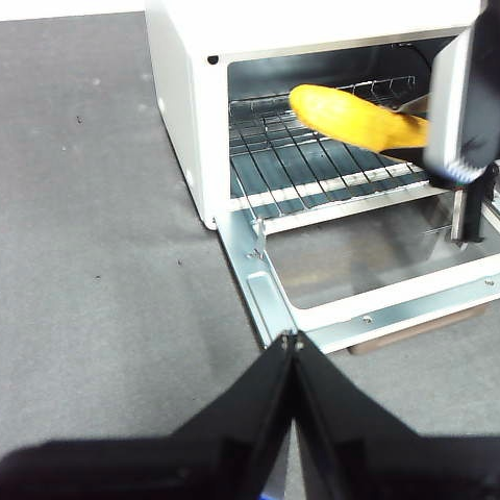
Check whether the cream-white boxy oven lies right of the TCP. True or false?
true
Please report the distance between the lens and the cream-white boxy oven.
49.7 cm
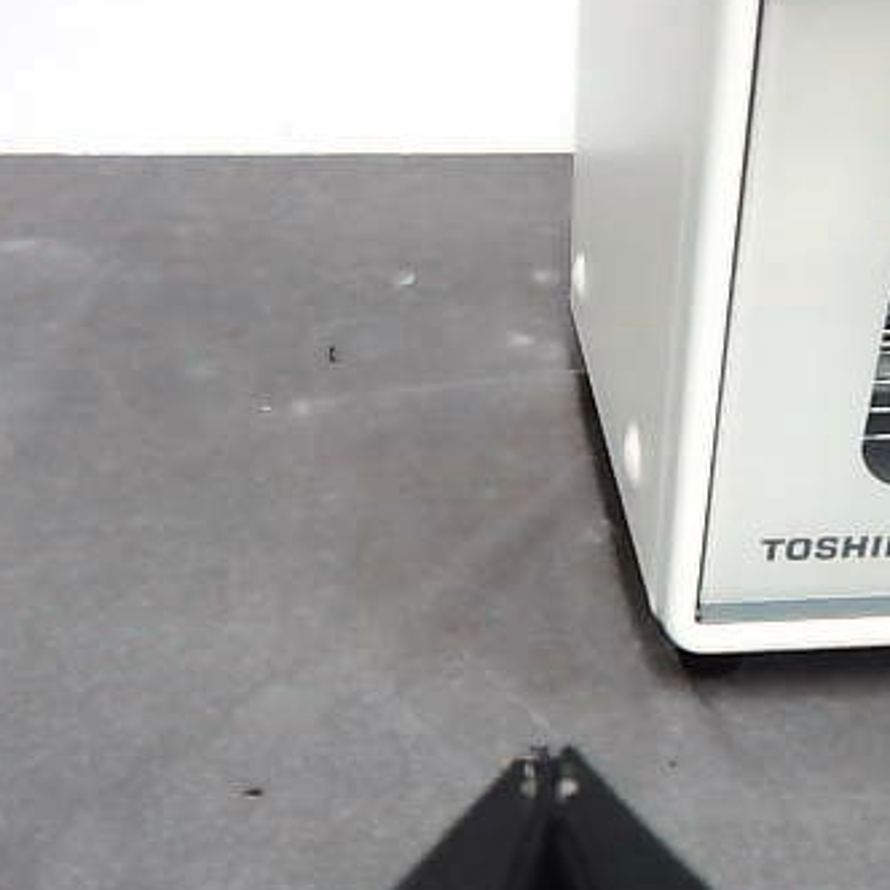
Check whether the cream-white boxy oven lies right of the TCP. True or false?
true
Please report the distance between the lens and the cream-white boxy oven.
22.9 cm
